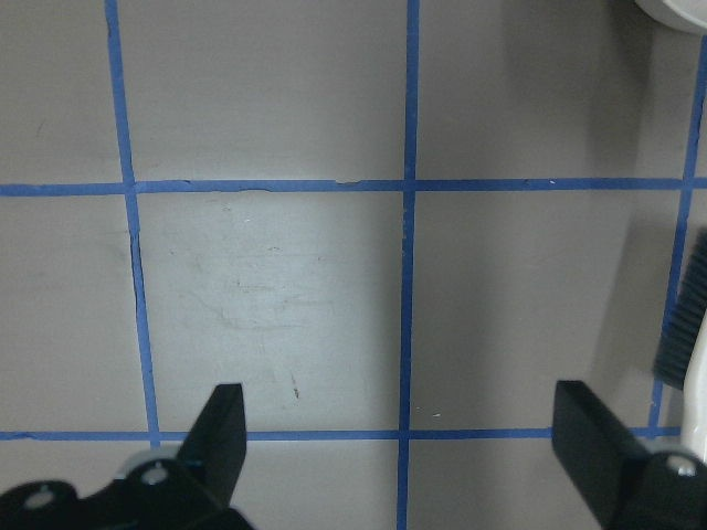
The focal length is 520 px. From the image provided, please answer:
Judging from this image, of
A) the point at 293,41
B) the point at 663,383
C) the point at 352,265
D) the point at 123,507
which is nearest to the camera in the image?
the point at 123,507

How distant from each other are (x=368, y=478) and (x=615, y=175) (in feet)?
1.184

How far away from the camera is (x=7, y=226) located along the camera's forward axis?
445 mm

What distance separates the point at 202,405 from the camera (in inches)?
19.12

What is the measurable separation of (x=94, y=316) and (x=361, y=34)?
1.106 feet

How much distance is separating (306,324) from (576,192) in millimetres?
262

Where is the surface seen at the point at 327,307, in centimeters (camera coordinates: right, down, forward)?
(-3.1, 3.9, 46.4)

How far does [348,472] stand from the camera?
503 millimetres

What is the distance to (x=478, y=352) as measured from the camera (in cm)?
47.6

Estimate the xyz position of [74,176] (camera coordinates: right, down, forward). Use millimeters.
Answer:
(-243, -74, 436)

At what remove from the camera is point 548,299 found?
0.465 m

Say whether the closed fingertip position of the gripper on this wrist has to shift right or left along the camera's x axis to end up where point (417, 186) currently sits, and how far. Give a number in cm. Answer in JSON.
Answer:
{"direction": "right", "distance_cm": 3.5}

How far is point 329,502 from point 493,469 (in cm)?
16.4

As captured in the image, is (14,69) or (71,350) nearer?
(14,69)

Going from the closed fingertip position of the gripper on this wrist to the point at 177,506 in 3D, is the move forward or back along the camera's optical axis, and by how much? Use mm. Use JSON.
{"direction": "back", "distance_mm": 72}

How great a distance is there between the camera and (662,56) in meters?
0.419

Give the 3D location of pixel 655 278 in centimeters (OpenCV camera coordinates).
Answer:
(26.2, 1.4, 46.2)

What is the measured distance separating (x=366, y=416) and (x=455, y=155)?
254 mm

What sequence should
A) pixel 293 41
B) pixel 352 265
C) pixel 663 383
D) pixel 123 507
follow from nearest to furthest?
pixel 123 507 < pixel 293 41 < pixel 352 265 < pixel 663 383

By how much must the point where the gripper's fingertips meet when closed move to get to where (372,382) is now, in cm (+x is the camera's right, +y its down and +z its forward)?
(-0.2, 7.2, 32.3)

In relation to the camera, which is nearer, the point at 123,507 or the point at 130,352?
the point at 123,507

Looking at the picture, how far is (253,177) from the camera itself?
0.438 metres

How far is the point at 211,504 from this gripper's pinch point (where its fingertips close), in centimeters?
8.3

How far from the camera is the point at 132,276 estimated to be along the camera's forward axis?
1.497 feet

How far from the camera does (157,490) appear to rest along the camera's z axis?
94mm

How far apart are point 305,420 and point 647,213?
14.18 inches

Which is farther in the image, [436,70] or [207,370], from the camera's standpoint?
[207,370]
